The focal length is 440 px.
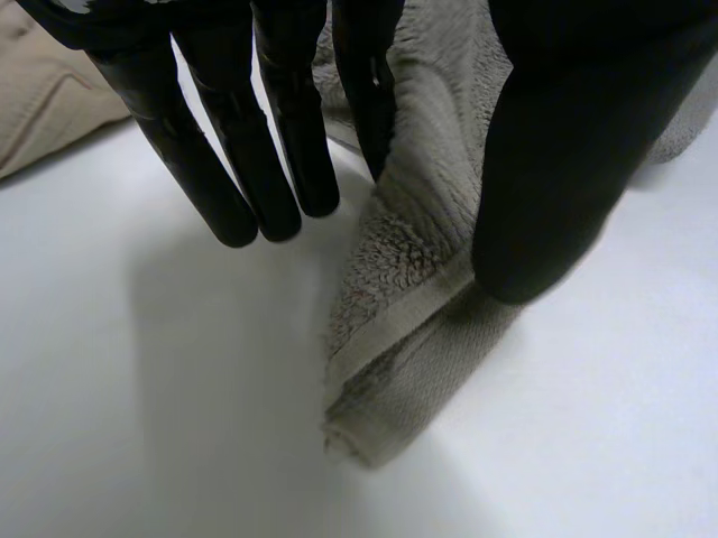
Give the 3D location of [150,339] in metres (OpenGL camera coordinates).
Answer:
(-0.070, -0.022, -0.147)

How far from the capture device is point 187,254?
0.166 metres

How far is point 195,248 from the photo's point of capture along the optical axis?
168 millimetres

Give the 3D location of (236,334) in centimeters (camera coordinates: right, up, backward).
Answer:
(-4.1, -2.1, -14.7)

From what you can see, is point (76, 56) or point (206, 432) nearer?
point (206, 432)

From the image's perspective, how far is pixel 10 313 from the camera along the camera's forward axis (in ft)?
0.509

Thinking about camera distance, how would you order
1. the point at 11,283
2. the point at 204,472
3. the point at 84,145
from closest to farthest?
1. the point at 204,472
2. the point at 11,283
3. the point at 84,145

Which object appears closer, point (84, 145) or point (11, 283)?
point (11, 283)

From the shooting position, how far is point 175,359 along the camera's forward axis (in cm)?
14.4

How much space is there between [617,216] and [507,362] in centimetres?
7.6

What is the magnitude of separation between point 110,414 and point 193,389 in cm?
2.5

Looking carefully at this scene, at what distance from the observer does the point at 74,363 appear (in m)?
0.144

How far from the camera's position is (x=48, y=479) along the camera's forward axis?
0.409 ft

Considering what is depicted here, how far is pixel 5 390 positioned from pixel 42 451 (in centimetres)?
2.7

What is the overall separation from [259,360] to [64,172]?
143 mm

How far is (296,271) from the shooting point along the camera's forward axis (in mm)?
159

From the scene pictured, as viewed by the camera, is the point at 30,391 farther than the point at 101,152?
No

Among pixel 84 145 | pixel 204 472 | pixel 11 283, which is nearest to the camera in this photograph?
pixel 204 472

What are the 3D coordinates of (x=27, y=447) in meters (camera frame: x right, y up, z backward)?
(-0.099, -0.052, -0.129)

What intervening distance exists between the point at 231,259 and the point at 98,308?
4.9cm

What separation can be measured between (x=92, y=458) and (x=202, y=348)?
4.3 centimetres

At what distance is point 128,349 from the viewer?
144 millimetres

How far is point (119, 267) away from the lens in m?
0.165
